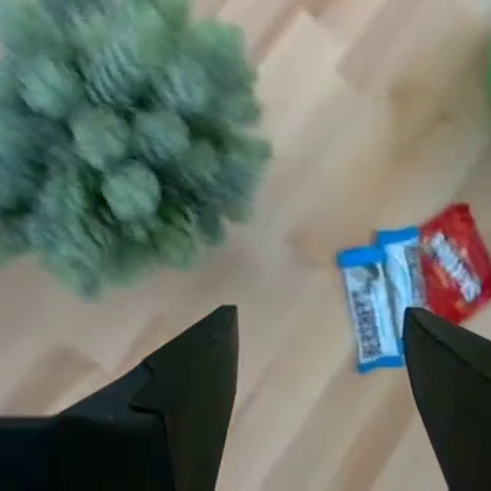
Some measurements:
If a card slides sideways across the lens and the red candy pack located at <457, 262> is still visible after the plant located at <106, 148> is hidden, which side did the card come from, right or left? left
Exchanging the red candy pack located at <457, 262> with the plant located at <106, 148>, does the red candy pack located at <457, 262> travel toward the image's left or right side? left
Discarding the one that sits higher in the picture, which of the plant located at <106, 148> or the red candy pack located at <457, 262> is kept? the red candy pack
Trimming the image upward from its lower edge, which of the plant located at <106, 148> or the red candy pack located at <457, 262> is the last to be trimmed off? the plant
